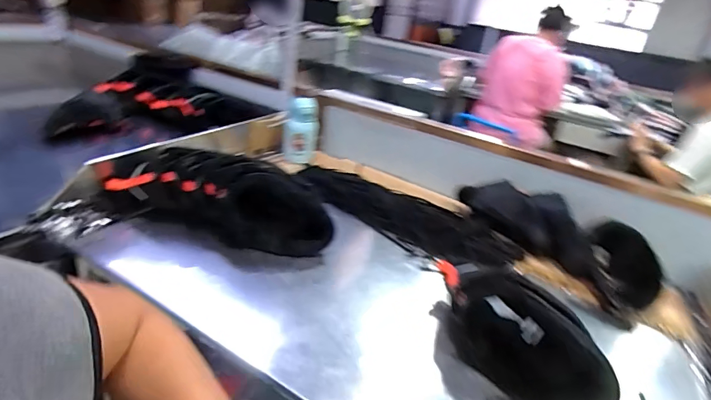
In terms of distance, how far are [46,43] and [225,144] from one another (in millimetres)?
1183

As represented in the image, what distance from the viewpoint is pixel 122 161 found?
79.8cm

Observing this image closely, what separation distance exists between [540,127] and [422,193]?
1357 mm

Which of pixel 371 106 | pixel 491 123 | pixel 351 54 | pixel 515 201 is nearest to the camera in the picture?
pixel 515 201

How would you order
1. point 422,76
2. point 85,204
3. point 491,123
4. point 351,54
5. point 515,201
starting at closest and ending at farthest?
point 85,204, point 515,201, point 491,123, point 422,76, point 351,54

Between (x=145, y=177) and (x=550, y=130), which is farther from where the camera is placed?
(x=550, y=130)

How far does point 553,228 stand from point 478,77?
1609 mm

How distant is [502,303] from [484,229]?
0.785ft

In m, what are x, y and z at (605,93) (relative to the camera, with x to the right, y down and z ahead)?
(1.309, -0.559, 2.153)

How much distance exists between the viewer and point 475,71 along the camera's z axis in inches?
89.92

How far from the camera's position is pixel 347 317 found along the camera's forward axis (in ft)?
2.03

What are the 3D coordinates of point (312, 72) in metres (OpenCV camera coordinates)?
(-0.265, -0.788, 2.542)

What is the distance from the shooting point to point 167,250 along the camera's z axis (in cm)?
73.2

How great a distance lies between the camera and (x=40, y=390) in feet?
0.84

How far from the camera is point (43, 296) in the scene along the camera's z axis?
0.26 m

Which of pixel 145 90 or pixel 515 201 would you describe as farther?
pixel 145 90

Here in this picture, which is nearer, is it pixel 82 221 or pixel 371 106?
pixel 82 221

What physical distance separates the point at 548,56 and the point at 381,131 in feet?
3.89

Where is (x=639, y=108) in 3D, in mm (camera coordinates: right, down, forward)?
(1451, -467, 2096)

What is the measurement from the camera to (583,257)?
2.596ft

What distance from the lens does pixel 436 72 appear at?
94.15 inches

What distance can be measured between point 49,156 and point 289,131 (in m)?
0.60

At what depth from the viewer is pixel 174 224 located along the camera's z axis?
788 mm
